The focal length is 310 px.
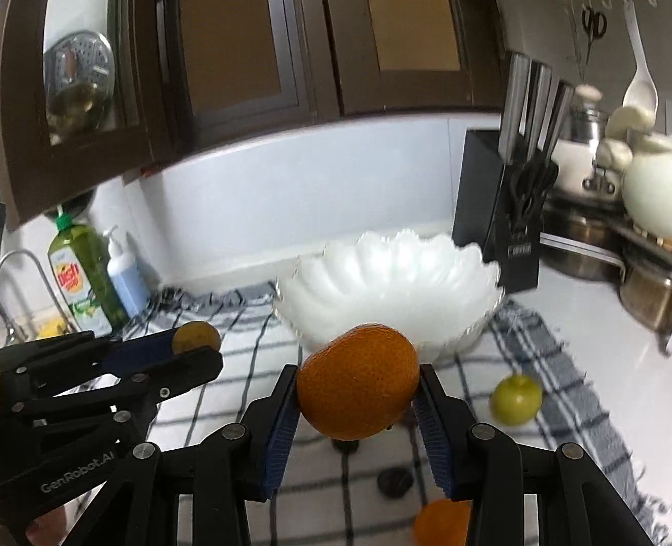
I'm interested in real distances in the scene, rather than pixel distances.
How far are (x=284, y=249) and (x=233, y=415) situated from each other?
320 millimetres

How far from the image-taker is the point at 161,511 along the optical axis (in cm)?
4.8

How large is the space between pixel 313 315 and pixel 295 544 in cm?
28.7

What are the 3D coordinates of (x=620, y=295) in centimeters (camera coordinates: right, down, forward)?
(43.4, 2.9, 33.2)

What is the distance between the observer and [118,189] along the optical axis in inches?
18.43

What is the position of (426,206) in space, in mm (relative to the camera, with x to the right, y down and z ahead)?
(162, -123, 544)

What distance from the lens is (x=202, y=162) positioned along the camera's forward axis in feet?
1.55

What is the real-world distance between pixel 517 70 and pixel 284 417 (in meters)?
0.35

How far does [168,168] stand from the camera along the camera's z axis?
469 mm

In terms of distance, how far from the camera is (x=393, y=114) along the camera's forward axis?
0.52 meters

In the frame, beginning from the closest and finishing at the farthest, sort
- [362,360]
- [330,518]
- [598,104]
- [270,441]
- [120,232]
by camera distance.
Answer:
1. [270,441]
2. [362,360]
3. [330,518]
4. [598,104]
5. [120,232]

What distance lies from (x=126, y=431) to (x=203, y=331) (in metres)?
0.08

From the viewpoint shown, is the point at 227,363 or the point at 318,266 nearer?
the point at 227,363

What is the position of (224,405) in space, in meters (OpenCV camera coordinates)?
(-0.129, 0.148, 0.318)

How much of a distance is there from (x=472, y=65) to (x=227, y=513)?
0.70m

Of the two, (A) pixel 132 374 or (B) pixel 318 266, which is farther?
(B) pixel 318 266

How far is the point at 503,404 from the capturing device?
22.4cm

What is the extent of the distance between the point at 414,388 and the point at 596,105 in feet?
1.80

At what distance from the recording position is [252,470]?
2.52 inches

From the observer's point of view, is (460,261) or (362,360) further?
(460,261)

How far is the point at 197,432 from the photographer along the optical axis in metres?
0.28

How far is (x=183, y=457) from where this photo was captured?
6.8cm

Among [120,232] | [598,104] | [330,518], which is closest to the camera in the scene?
[330,518]
